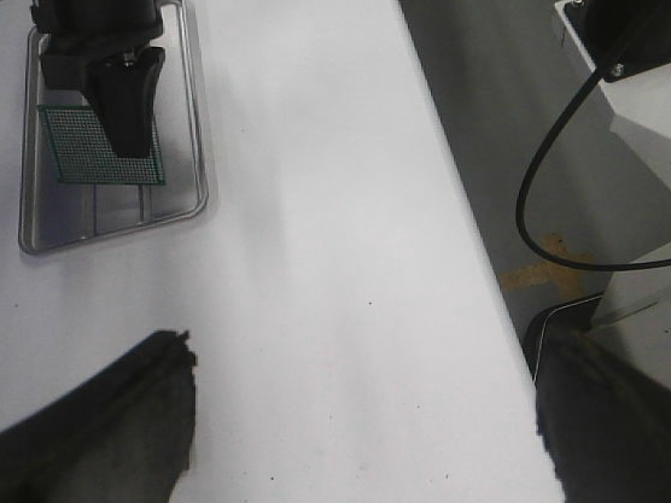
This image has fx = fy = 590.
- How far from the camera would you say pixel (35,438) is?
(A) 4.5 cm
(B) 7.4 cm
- (B)
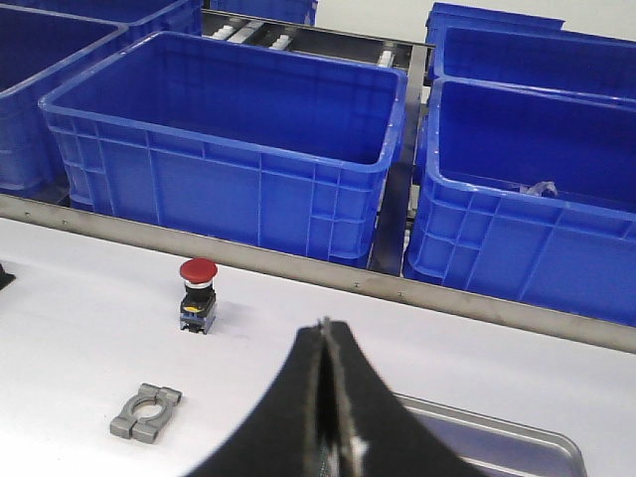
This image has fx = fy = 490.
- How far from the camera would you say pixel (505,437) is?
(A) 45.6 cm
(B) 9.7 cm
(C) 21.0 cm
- (A)
